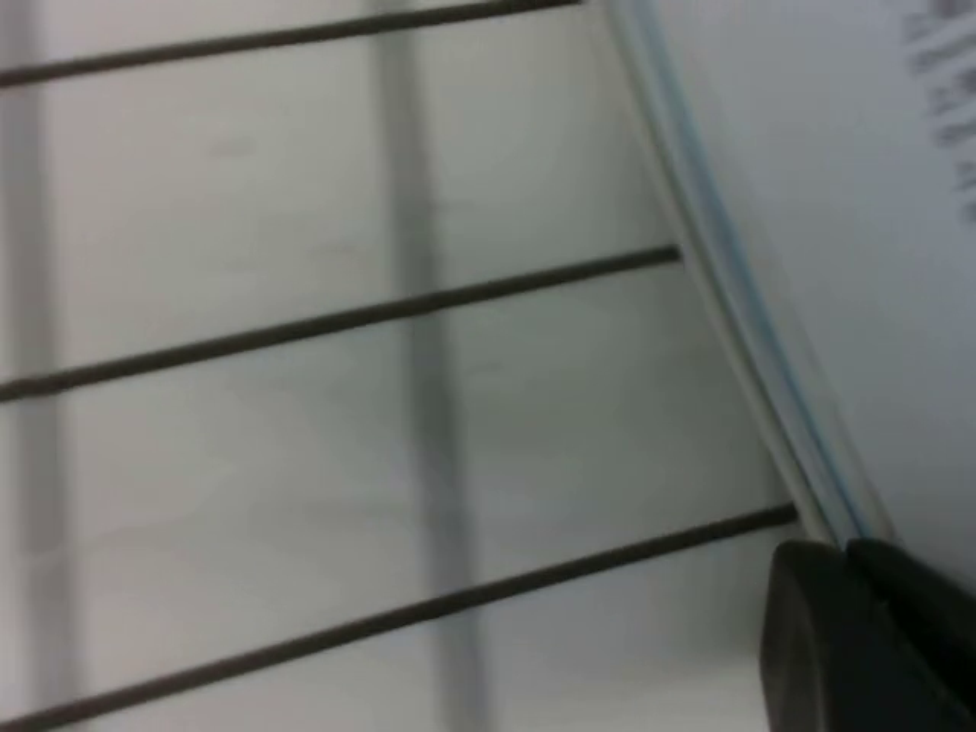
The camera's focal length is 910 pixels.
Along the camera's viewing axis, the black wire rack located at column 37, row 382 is 133 mm out.
